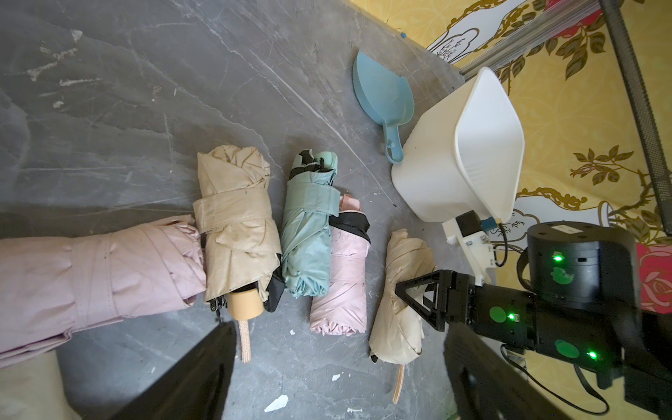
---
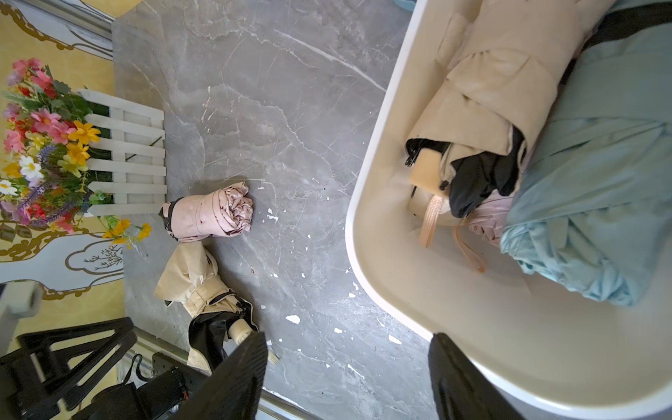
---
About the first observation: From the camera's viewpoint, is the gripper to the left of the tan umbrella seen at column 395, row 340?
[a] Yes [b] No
[a]
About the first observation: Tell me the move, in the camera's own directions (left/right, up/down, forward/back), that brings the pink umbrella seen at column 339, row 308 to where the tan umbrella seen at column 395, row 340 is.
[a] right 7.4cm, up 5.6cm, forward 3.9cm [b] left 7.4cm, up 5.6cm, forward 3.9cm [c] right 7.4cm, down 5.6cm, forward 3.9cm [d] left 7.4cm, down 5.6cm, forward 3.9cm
[c]
